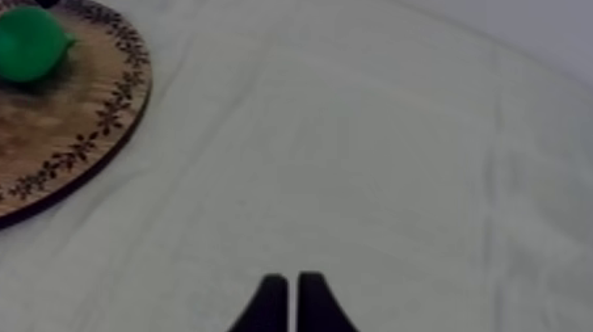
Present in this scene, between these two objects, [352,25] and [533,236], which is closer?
[533,236]

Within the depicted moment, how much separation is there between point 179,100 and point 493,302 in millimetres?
288

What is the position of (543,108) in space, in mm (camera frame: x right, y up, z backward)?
(274, 67, -518)

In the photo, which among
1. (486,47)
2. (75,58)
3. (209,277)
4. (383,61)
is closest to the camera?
(209,277)

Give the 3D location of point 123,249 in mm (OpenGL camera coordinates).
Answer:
(-108, -51, -302)

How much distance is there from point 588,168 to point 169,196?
1.317 ft

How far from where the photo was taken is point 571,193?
0.425 m

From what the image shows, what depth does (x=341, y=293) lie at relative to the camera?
1.019 feet

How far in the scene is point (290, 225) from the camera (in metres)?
0.340

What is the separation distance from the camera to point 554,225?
0.392 metres

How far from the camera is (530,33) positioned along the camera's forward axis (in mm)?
578

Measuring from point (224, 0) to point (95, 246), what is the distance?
331 mm

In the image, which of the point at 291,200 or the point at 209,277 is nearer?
the point at 209,277

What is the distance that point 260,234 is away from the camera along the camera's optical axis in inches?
13.02

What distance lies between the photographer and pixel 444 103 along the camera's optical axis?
18.96 inches

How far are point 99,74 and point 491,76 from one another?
1.334 feet

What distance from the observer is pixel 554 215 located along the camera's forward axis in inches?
15.71

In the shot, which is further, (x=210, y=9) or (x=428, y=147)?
(x=210, y=9)

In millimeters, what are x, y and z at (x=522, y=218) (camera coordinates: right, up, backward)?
(186, -42, -389)

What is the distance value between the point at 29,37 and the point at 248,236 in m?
0.243

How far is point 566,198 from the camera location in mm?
418

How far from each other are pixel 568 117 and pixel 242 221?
401 millimetres

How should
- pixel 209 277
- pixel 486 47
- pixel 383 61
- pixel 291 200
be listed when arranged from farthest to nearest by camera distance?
pixel 486 47
pixel 383 61
pixel 291 200
pixel 209 277
